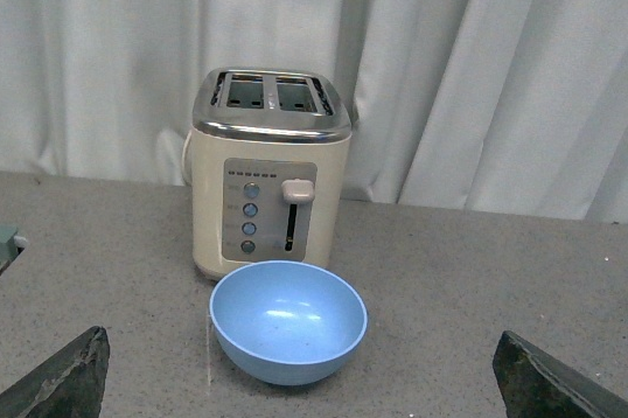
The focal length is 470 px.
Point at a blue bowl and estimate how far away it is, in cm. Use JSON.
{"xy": [290, 321], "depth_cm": 46.0}
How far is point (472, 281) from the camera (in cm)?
55.7
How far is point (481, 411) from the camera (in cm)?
39.0
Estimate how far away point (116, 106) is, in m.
0.659
